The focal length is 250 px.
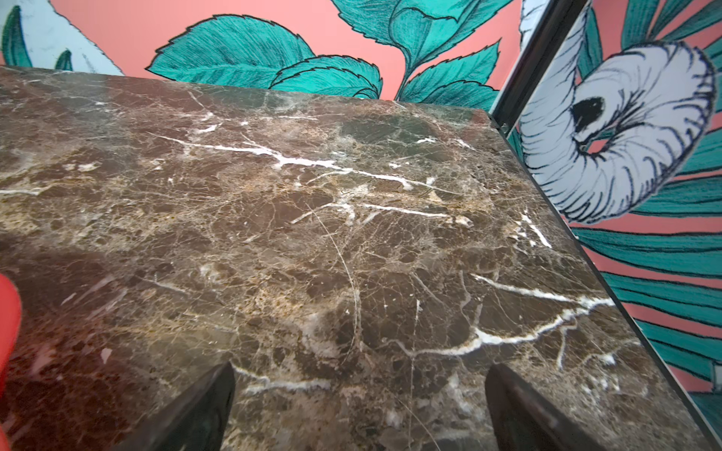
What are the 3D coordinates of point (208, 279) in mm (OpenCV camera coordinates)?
(-105, 33, 177)

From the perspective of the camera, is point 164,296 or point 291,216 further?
point 291,216

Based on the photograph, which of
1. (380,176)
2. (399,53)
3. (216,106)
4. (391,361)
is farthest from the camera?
(399,53)

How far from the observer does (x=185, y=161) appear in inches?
9.66

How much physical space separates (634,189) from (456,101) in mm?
250

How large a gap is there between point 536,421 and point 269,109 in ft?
1.15

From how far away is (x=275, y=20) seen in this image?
304 millimetres

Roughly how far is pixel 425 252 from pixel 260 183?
161 millimetres

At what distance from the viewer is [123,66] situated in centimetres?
31.7

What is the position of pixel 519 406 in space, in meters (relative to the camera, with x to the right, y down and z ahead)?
(0.045, 0.047, 0.072)

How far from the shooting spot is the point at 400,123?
0.33 m

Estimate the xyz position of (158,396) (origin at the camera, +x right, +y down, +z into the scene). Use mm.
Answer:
(-106, 83, 134)

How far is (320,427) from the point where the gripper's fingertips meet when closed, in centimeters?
6.6

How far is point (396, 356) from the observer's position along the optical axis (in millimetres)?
161

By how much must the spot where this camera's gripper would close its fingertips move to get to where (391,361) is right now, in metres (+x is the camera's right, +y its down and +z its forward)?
(0.021, 0.027, 0.064)

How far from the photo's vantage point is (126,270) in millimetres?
174

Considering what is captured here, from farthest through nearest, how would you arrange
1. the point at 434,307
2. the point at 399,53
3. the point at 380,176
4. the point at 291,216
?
the point at 399,53
the point at 380,176
the point at 291,216
the point at 434,307

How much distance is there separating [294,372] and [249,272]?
7.3 centimetres

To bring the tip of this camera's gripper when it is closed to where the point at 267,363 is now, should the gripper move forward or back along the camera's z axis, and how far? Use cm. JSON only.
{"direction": "forward", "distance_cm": 5.6}

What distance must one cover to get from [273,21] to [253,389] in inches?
14.14

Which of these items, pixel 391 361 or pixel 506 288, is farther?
pixel 506 288

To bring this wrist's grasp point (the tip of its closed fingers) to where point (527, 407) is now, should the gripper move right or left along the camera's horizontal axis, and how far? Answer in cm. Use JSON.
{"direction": "right", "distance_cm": 4.7}

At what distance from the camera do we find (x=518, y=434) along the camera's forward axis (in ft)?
0.25

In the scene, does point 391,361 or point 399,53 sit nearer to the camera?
point 391,361

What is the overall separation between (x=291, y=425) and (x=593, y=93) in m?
0.43

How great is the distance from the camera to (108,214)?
0.20 metres

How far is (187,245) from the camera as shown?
19.0 centimetres
